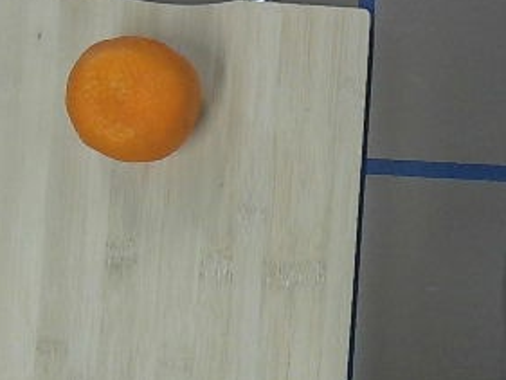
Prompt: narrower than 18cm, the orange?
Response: Yes.

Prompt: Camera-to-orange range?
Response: Approximately 44.2cm.

